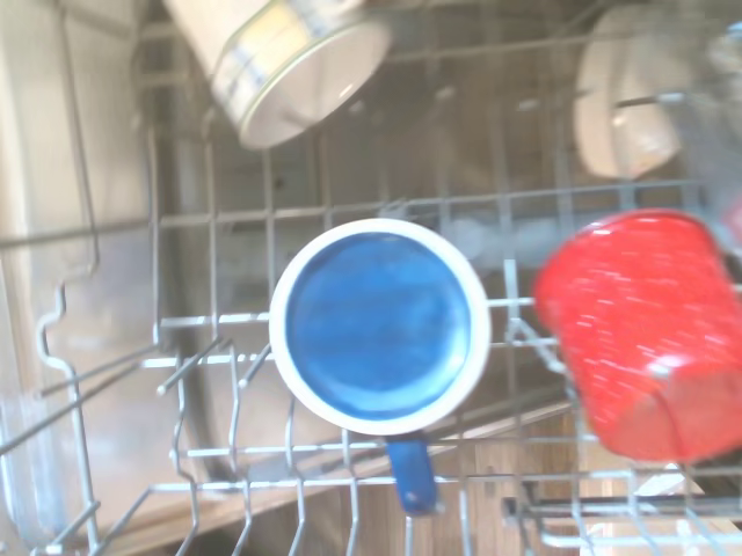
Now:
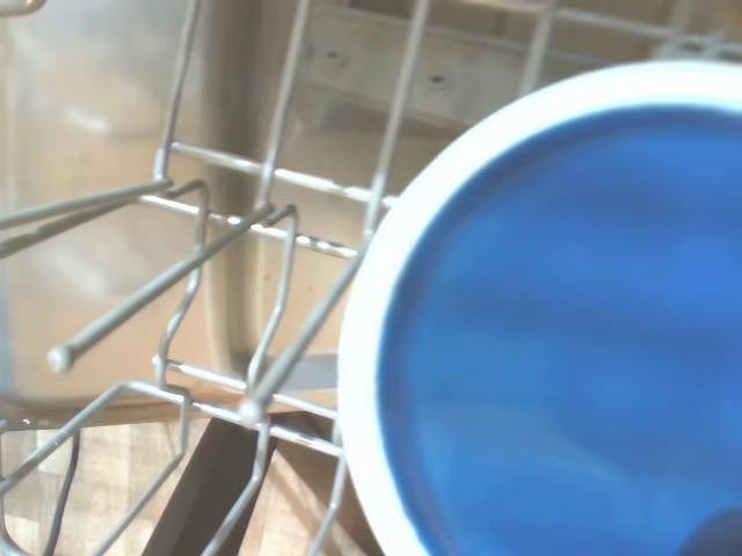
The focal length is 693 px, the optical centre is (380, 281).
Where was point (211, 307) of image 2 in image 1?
[188, 442]
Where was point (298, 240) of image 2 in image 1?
[238, 359]
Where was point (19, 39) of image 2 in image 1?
[40, 302]
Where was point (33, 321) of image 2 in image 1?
[73, 481]
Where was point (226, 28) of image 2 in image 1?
[163, 262]
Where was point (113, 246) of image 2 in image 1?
[117, 414]
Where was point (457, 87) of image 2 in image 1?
hidden
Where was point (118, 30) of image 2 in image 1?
[101, 280]
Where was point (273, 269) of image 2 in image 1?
[223, 405]
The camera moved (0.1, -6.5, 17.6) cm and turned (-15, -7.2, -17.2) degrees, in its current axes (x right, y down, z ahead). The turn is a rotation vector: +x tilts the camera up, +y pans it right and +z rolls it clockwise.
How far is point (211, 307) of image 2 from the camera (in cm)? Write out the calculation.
Match in image 1: (188, 442)
Lens distortion: small
Corrected for the turn = (188, 442) rotated by (15, 7.2, 17.2) degrees = (270, 210)
Shift in y = 210 - 307 = -97 px
Pixels from centre = 210 - 281 = -71 px
Depth = (focal length * move down - pixels from centre * move ahead) / shift = (693 * (-6.5) - (-71) * 17.6) / (-97) = (-4504.5 - (-1249.6)) / (-97) = -3254.9 / (-97) = 33.6 cm
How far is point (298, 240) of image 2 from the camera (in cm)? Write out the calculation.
Match in image 1: (238, 359)
Lens distortion: small
Corrected for the turn = (238, 359) rotated by (15, 7.2, 17.2) degrees = (336, 147)
Shift in y = 147 - 240 = -93 px
Pixels from centre = 147 - 281 = -134 px
Depth = (focal length * move down - pixels from centre * move ahead) / shift = (693 * (-6.5) - (-134) * 17.6) / (-93) = (-4504.5 - (-2358.4)) / (-93) = -2146.1 / (-93) = 23.1 cm
